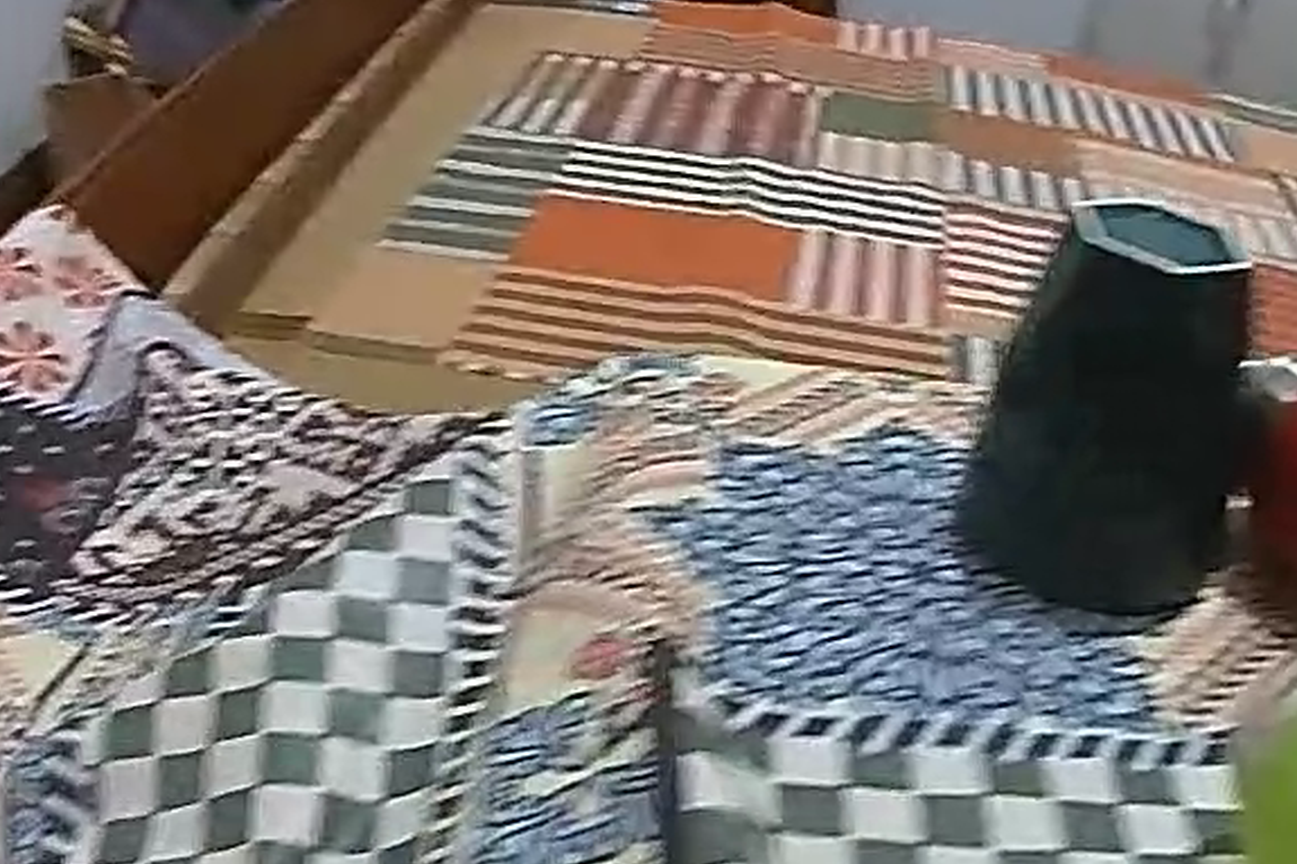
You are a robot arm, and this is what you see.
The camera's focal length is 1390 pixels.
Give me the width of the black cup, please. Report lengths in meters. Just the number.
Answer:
0.064
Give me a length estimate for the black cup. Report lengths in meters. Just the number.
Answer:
0.101
